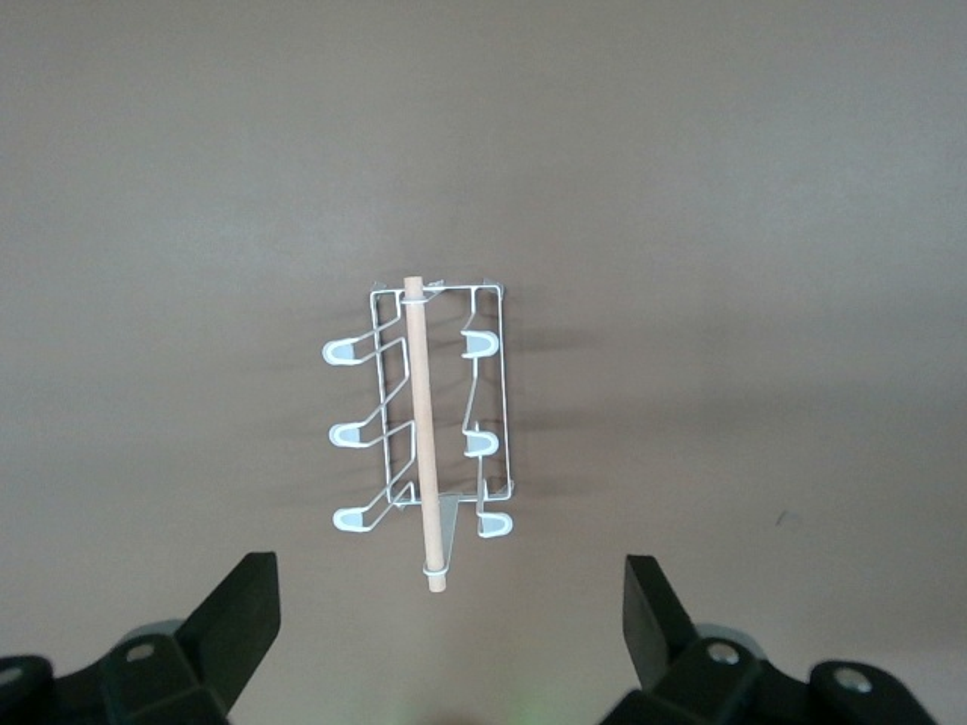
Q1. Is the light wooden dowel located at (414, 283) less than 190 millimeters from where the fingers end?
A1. No

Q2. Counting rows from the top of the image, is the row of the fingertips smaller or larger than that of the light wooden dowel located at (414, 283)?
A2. Larger

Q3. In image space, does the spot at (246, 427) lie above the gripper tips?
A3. Yes

